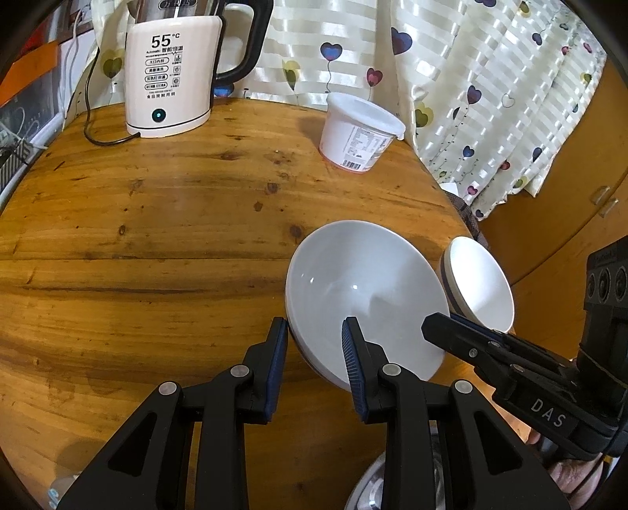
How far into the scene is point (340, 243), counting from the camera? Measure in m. Maybe 0.157 m.
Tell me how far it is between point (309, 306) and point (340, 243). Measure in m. Straight line: 0.050 m.
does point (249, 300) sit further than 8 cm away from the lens yes
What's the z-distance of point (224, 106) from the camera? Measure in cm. About 35.0 cm.
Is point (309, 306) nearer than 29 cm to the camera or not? yes
